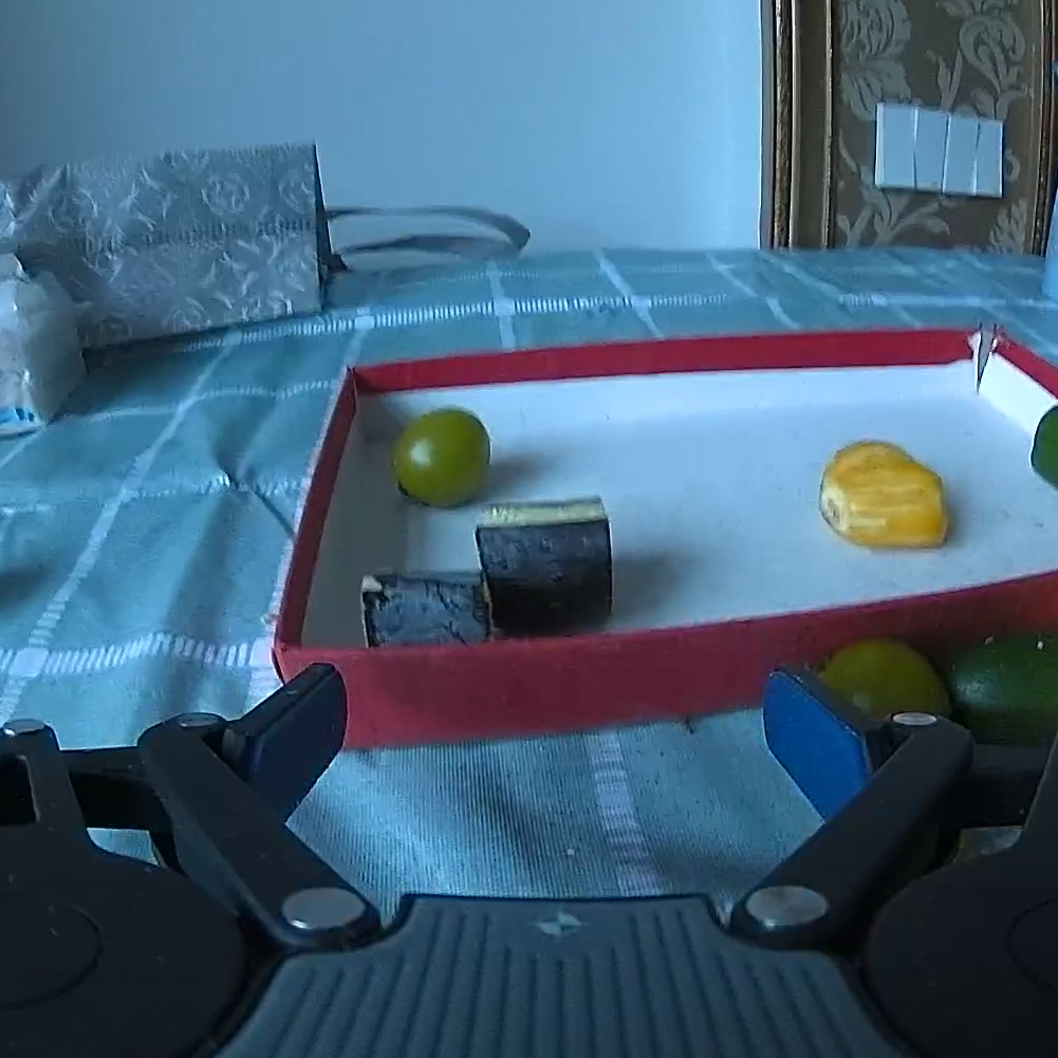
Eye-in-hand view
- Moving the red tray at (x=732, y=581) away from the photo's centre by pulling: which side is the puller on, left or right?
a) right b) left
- a
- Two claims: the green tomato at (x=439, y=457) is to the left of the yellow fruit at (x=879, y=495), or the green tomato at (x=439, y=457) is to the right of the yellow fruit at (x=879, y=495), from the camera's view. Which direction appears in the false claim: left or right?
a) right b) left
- a
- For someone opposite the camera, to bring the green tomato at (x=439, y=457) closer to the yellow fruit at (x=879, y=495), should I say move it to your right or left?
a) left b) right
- a
